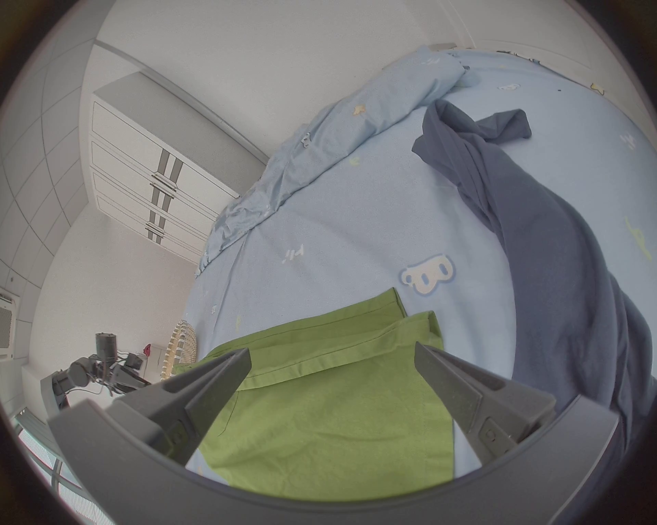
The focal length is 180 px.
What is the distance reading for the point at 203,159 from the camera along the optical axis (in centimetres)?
95.3

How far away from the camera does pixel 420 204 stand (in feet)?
0.618

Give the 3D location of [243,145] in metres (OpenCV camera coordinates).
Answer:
(-0.718, -1.007, 1.259)

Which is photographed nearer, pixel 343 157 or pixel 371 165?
pixel 371 165

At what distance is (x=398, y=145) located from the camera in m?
0.266

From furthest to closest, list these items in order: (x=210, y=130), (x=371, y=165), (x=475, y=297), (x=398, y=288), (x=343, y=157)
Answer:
(x=210, y=130)
(x=343, y=157)
(x=371, y=165)
(x=398, y=288)
(x=475, y=297)

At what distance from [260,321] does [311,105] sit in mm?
1433

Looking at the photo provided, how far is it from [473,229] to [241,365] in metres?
0.208

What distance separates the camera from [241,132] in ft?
3.836

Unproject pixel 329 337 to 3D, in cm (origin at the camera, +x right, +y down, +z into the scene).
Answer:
(0.1, 8.2, 18.6)

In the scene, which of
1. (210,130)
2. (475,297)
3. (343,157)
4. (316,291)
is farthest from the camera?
(210,130)

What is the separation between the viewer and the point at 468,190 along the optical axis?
0.125 metres

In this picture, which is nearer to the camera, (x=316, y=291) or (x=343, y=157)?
(x=316, y=291)

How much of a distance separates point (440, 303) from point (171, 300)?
338.0 cm

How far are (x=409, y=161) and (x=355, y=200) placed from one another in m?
0.105

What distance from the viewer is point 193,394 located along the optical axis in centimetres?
4.5

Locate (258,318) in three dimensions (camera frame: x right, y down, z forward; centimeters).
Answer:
(-12.6, 10.0, 30.5)

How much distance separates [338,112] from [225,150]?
1204 millimetres

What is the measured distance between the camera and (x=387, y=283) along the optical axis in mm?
175

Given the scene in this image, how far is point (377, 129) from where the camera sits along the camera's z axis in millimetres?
323

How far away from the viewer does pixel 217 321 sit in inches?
17.29

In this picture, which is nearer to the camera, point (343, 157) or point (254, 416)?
point (254, 416)

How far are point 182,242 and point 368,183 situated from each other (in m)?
2.229
